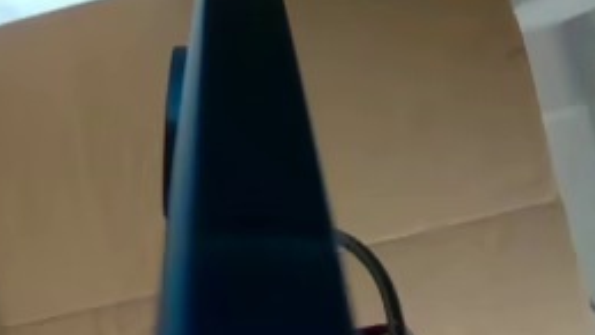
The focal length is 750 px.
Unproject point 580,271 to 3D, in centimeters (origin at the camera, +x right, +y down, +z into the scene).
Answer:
(37.0, 13.8, 103.7)

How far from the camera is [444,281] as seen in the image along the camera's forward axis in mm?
1027

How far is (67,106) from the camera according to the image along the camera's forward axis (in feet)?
3.27

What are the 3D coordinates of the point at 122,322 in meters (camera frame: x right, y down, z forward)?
(-0.243, 0.214, 1.016)

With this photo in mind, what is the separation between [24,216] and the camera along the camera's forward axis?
1001mm

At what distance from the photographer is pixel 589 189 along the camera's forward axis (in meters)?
3.71

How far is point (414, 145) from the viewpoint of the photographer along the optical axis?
101.0 centimetres

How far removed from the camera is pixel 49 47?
996mm

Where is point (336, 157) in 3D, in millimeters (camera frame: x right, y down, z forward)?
(48, -14, 1006)

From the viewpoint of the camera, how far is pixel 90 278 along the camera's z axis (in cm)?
100.5

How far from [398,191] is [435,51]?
0.624 ft

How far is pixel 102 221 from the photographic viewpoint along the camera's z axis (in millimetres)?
1002

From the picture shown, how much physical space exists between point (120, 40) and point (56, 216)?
25.9 cm

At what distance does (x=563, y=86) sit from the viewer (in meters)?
3.70

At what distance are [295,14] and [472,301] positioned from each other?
0.45m
